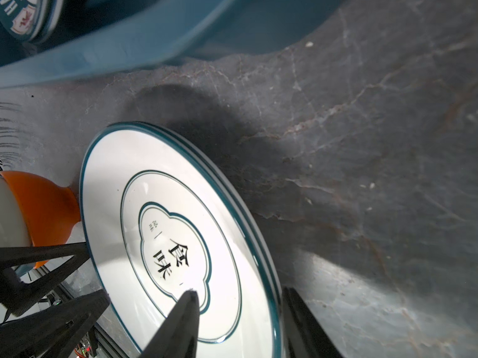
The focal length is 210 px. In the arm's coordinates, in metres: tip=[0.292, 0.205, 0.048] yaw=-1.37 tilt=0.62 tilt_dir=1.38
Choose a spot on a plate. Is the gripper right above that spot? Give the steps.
Plate: pixel (173, 234)
Going straight down, the gripper lands at: (257, 273)
Error right in the picture: about -0.074 m
Error up in the picture: about -0.003 m
Picture right, in the arm's axes = (cos(yaw), sin(yaw)) = (cos(-1.37), sin(-1.37)) = (0.199, -0.980)
Picture up, in the arm's axes = (-sin(yaw), cos(yaw)) = (0.980, 0.199)
Move = error right * picture right + error up * picture up = -0.074 * (0.199, -0.980) + (-0.003) * (0.980, 0.199) = (-0.018, 0.072) m
New position = tip + move = (0.292, 0.205) + (-0.018, 0.072) = (0.274, 0.277) m
Length of the move = sqrt((-0.018)^2 + 0.072^2) = 0.074 m
Lined up (within 0.02 m)? 0.074 >= 0.02, so no
